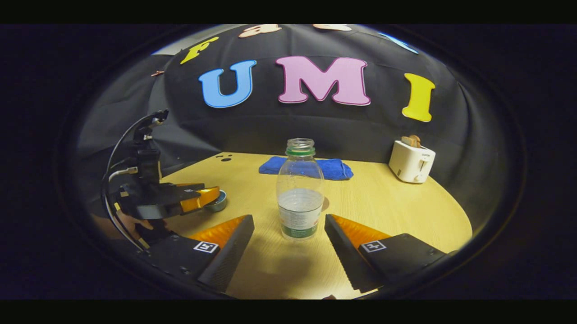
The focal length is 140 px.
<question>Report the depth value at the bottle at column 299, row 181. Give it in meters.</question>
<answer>0.185 meters</answer>
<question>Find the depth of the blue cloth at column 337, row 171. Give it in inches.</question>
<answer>21.9 inches</answer>
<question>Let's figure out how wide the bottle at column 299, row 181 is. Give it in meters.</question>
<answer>0.064 meters</answer>
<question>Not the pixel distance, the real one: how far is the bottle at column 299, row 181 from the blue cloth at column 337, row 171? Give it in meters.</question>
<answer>0.412 meters</answer>
